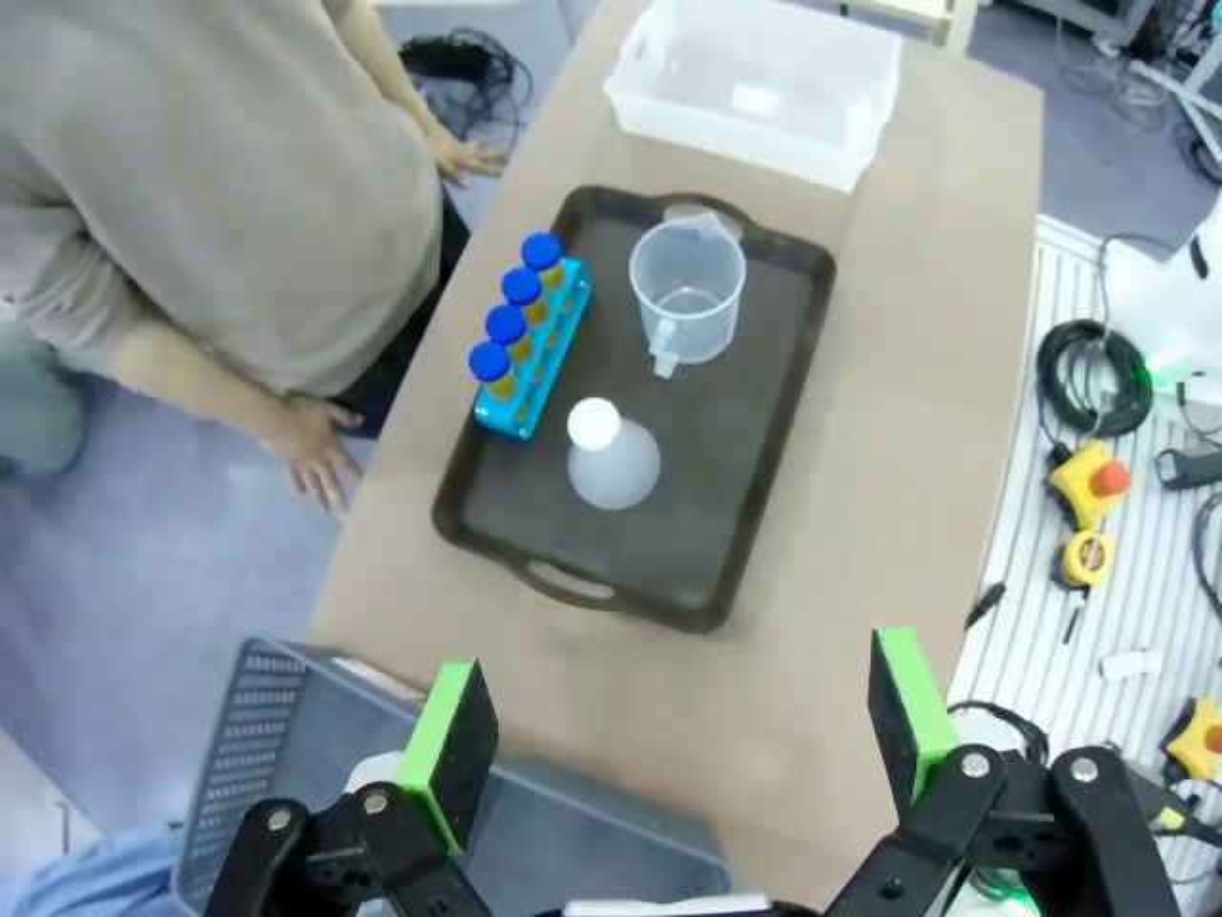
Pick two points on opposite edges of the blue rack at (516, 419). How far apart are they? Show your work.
Physical span ≈ 17.6 cm
Edge pixels: (497, 430), (581, 263)
Span in pixels = √((581 - 497)² + (430 - 263)²) = 187 px
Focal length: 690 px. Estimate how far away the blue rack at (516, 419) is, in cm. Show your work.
Depth = focal length × physical span / span in pixels = 690 × 17.6 / 187 = 64.9 cm
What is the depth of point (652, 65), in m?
0.721
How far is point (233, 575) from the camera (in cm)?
166.7
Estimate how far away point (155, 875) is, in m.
1.103
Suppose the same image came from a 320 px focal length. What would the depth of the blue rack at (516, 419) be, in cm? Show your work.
Depth = focal length × physical span / span in pixels = 320 × 17.6 / 187 = 30.1 cm
